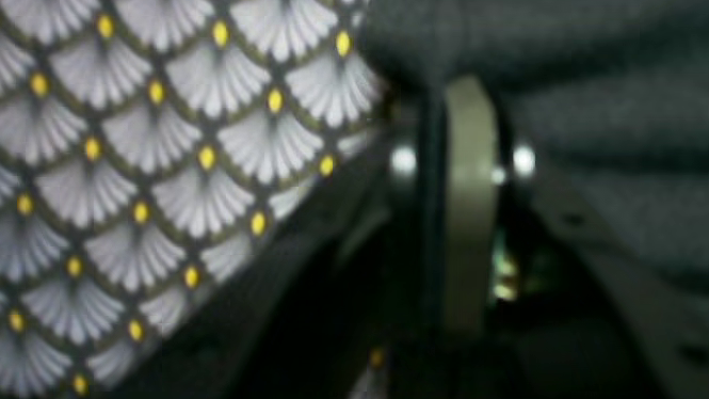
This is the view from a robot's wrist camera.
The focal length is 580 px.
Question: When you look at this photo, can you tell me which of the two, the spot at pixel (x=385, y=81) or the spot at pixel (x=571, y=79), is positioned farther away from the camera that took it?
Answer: That would be the spot at pixel (x=385, y=81).

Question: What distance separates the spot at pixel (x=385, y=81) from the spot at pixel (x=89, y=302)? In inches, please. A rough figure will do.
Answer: My estimate is 5 inches.

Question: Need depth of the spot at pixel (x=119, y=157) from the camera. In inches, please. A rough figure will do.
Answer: Roughly 8 inches from the viewpoint.

